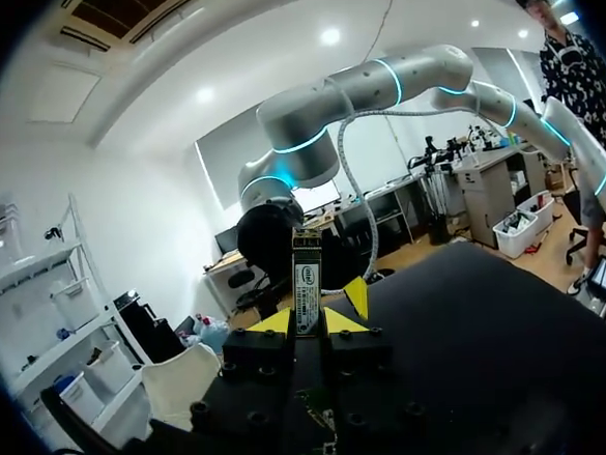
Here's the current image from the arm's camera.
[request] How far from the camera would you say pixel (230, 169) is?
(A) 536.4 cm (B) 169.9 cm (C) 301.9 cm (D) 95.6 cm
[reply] C
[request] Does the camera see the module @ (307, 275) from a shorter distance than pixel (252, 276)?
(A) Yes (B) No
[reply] A
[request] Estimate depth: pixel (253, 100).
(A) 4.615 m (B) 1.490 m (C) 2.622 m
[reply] C
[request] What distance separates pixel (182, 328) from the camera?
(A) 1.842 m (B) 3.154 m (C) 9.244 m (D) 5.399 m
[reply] A
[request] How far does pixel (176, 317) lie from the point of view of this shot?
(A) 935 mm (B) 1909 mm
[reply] B
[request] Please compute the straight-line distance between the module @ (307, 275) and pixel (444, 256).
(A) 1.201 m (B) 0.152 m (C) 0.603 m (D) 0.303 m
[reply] C
